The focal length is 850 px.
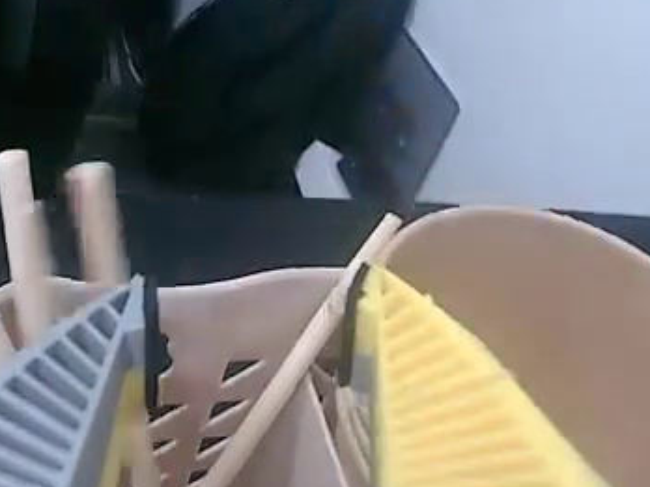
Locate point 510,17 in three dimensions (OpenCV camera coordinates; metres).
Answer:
(0.239, -0.291, 1.101)

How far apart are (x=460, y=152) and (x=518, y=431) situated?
1.122 m

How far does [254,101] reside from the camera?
4.346 feet

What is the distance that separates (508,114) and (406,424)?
104.8 centimetres

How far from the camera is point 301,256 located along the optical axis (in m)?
0.438

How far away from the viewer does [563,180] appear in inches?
40.06

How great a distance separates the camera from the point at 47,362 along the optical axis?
103mm

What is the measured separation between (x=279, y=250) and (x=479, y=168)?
762 mm

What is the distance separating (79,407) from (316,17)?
1.250m

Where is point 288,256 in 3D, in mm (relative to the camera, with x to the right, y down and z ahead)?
(-19, 7, 436)

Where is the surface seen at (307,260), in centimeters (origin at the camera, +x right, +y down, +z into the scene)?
(-0.9, 0.9, 43.7)

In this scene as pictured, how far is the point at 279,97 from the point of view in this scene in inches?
51.30

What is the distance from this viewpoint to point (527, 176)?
3.518ft

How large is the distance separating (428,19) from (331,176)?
0.276 m

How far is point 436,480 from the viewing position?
90 mm

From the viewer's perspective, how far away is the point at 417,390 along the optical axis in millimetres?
102

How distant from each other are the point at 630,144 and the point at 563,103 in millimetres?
118

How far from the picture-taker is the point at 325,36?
1286mm
